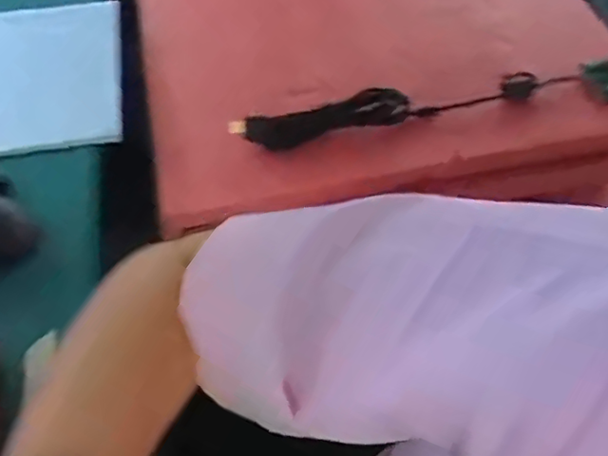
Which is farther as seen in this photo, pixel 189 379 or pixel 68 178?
pixel 68 178

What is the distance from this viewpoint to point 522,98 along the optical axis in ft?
1.94

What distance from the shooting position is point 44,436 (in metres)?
0.30

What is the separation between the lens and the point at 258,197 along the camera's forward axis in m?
0.54

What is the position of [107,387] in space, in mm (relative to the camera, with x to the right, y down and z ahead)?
(-99, 80, 308)

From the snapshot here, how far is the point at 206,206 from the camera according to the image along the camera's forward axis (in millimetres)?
535

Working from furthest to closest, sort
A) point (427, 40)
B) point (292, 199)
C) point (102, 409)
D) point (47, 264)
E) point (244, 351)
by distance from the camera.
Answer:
point (427, 40) → point (292, 199) → point (47, 264) → point (102, 409) → point (244, 351)

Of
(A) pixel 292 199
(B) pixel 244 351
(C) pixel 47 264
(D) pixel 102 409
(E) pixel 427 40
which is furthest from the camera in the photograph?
(E) pixel 427 40

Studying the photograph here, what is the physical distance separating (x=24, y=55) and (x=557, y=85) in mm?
514

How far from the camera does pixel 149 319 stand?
0.31 m

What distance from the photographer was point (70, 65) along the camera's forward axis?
0.58 meters

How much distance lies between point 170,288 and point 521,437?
7.31 inches

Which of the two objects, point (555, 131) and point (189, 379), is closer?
point (189, 379)

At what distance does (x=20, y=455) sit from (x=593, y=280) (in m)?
0.26

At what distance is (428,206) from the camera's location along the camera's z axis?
0.880 ft

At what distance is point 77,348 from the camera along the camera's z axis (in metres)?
0.31

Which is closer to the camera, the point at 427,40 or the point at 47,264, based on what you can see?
the point at 47,264

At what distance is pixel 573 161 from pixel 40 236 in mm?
485

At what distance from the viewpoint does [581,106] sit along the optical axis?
569mm

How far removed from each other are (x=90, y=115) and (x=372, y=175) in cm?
26.6

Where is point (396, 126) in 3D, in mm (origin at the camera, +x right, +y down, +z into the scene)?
(87, -95, 582)

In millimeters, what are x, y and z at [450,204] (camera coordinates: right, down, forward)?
(63, -10, 266)
